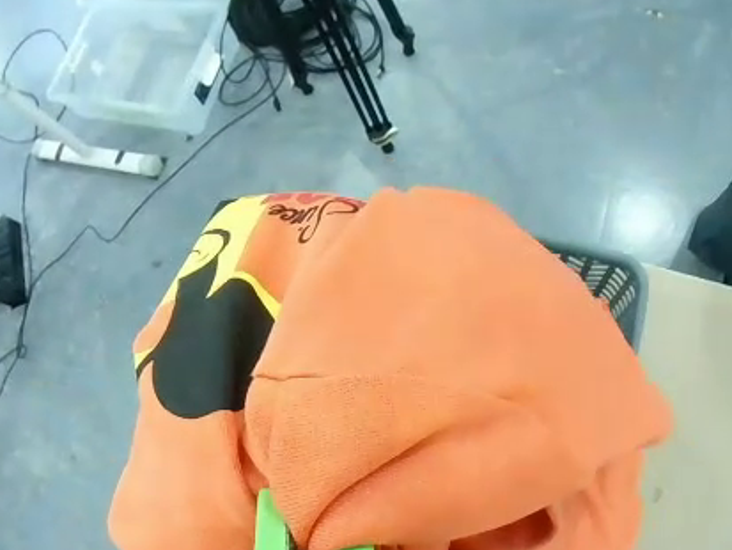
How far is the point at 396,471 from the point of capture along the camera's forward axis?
125 mm

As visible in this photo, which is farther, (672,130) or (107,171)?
(107,171)

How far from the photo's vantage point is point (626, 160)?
146.6 centimetres

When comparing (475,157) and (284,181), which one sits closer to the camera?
(475,157)

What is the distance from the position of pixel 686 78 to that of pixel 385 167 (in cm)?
83.9

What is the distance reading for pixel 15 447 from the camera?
1618 mm

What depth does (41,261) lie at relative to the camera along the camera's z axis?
69.85 inches

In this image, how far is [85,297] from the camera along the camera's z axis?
1.700m

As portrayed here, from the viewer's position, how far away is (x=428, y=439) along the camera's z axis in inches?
5.05

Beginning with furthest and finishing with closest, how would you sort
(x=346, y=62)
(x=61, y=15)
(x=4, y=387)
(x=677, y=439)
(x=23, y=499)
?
(x=61, y=15)
(x=4, y=387)
(x=23, y=499)
(x=346, y=62)
(x=677, y=439)

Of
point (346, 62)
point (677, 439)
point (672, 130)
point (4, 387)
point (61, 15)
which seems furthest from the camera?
point (61, 15)

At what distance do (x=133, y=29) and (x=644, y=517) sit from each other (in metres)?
1.980

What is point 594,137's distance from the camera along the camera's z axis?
1501 mm

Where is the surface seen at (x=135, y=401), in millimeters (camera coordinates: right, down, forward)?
(-600, 327, 1574)

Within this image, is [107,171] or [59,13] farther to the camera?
[59,13]

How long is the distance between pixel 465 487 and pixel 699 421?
457 mm

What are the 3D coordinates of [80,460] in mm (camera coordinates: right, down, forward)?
(-768, 495, 1560)

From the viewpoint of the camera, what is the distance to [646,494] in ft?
1.585

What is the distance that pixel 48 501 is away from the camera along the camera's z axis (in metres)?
1.546

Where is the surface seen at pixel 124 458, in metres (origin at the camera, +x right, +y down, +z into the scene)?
(-0.624, 0.473, 1.534)

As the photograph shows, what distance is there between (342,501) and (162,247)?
5.440 feet

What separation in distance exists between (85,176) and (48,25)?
2.654 ft

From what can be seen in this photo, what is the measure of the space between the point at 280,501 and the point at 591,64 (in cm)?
167.2
